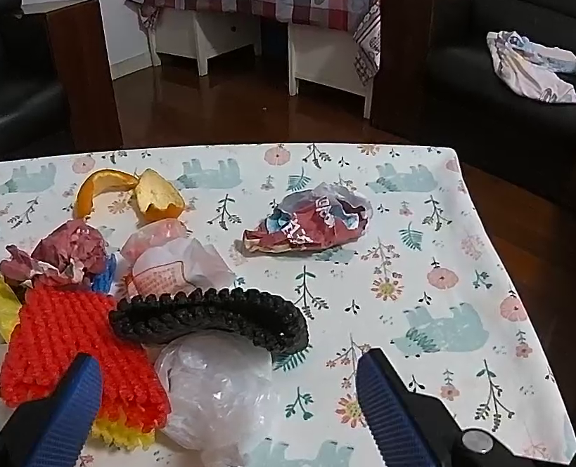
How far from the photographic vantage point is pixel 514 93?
1081mm

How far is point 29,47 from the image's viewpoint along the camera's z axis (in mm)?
1067

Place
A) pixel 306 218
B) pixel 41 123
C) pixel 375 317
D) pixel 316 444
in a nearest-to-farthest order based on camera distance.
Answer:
pixel 316 444
pixel 375 317
pixel 306 218
pixel 41 123

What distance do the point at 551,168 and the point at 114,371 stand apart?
4.389ft

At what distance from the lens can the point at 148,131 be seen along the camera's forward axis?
1518 millimetres

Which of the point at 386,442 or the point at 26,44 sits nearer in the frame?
the point at 386,442

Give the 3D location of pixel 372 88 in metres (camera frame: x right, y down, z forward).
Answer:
(0.306, -0.507, 1.451)

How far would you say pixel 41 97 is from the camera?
102.9 centimetres

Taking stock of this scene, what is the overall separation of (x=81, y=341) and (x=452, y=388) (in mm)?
193

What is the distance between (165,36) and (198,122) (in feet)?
2.489

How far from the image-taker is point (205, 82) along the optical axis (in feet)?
6.243

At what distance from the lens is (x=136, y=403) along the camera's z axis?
0.468 ft

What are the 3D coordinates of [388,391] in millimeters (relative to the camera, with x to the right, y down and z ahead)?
(24, 37, 96)

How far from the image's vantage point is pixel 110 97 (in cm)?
123.2

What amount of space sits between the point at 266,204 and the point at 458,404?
210 mm

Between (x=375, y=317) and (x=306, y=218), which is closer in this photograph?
(x=375, y=317)

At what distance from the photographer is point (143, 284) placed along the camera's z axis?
23.7 centimetres

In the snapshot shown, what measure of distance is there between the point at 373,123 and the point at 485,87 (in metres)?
0.480

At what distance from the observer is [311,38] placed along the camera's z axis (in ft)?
5.070

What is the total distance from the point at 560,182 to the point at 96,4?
147.5 centimetres

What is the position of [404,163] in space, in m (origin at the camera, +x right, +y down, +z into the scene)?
(0.109, -0.065, 0.390)

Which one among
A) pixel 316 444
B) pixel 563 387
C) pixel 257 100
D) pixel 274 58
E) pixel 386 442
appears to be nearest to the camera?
pixel 386 442

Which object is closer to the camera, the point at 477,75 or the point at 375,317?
the point at 375,317
